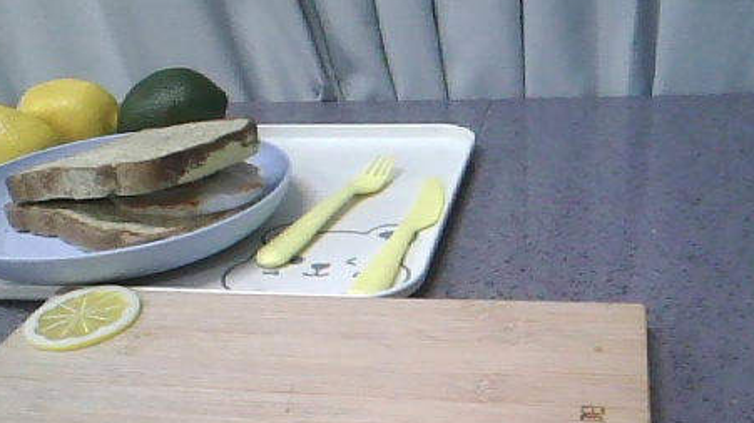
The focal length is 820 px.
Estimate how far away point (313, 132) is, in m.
0.678
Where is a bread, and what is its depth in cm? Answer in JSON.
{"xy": [152, 159], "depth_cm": 46.8}
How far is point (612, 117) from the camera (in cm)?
68.0
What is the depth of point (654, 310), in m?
0.439
